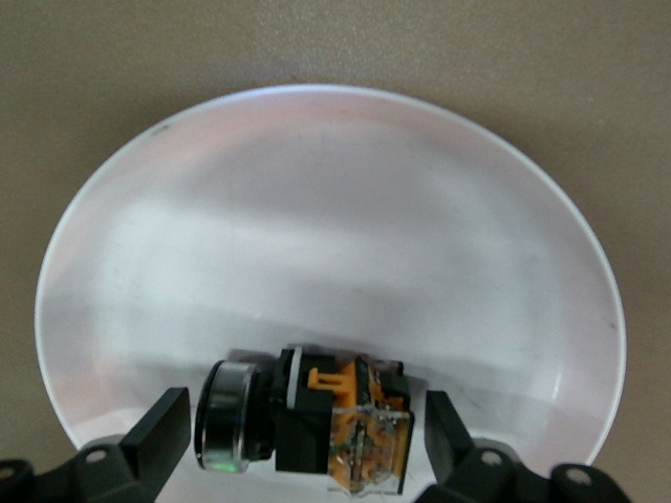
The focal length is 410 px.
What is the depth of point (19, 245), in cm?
14.2
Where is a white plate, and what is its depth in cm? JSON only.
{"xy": [333, 217], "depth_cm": 12.7}
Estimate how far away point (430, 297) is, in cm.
13.4
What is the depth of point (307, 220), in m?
0.128
